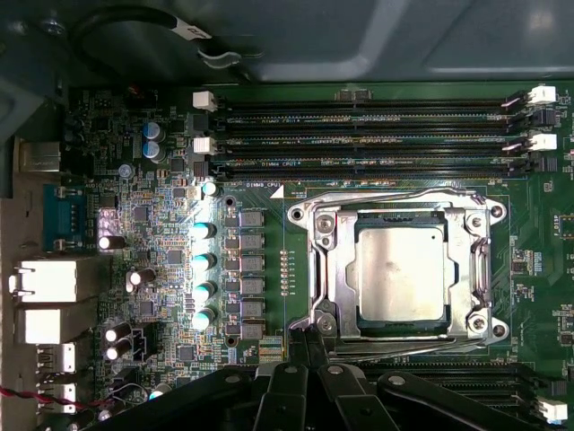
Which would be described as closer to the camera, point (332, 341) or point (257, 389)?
point (257, 389)

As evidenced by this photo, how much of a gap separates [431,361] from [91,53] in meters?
0.198

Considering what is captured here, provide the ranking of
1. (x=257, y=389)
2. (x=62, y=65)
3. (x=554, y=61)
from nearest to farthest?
(x=257, y=389) → (x=62, y=65) → (x=554, y=61)

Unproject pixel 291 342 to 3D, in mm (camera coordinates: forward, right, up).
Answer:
(145, 2, -49)

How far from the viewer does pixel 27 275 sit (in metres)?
0.141

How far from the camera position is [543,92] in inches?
5.91

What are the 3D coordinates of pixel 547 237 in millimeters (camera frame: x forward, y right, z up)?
(167, 124, -7)

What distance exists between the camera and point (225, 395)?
0.328 ft

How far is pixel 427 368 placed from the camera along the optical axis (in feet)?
0.543

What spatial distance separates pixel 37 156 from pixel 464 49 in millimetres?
182

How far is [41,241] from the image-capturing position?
0.157 meters

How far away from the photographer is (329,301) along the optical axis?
16.3 centimetres

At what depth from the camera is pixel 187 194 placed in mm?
170

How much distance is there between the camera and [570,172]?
16.7 centimetres

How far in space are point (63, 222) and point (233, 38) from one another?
112 mm

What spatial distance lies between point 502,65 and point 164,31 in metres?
0.145

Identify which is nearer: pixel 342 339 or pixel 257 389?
pixel 257 389

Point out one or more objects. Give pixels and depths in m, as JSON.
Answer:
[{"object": "cpu cover", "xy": [327, 269], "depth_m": 0.163}]
